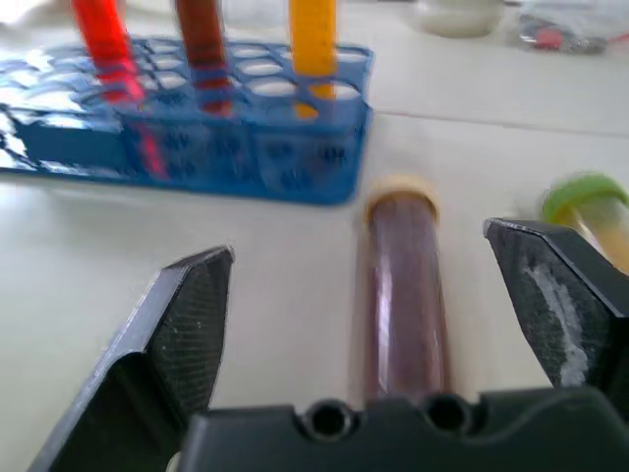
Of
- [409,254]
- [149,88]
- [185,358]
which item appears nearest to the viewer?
[185,358]

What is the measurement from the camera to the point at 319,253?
7.11 inches

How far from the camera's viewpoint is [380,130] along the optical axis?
27.0 cm

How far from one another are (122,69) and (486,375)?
25.2 cm

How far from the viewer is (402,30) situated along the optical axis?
46.9cm

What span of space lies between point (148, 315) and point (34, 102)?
20.7 cm

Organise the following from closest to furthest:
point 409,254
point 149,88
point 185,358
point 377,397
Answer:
1. point 185,358
2. point 377,397
3. point 409,254
4. point 149,88

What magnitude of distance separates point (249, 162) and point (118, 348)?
15.2 centimetres

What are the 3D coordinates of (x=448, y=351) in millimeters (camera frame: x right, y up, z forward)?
(51, -43, 142)

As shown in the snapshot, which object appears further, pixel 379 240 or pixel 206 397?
pixel 379 240

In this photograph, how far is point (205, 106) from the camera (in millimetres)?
201

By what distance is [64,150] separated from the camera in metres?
0.210

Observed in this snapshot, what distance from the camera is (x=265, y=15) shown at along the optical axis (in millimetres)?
466

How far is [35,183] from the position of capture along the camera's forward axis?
0.206 meters

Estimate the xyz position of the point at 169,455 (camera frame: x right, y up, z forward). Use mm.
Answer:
(-25, -40, 69)

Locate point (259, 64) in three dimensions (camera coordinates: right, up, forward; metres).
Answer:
(-0.032, 0.108, 0.244)

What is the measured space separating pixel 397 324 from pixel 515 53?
1.431 ft

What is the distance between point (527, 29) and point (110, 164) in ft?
1.516

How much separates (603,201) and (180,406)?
199mm

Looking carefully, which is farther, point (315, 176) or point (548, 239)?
point (315, 176)

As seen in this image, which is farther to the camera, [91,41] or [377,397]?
[91,41]

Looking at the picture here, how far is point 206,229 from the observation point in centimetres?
18.8

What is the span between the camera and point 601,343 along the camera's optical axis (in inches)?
2.37
